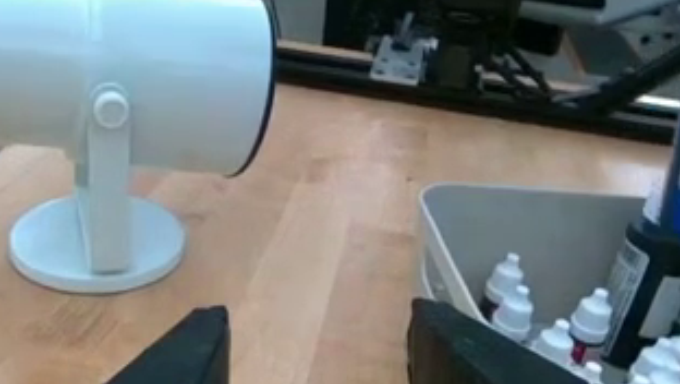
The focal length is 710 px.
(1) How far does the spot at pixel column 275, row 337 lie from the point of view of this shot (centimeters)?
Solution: About 35.5 cm from the camera.
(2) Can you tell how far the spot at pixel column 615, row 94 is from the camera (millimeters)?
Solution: It's roughly 774 mm from the lens.
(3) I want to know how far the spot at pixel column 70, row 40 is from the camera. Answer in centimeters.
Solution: Its depth is about 31.6 cm.
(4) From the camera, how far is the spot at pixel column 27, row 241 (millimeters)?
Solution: Depth: 377 mm.
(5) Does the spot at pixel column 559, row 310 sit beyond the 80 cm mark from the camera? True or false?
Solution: False.
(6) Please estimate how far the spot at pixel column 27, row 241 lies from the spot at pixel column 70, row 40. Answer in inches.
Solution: My estimate is 5.0 in.
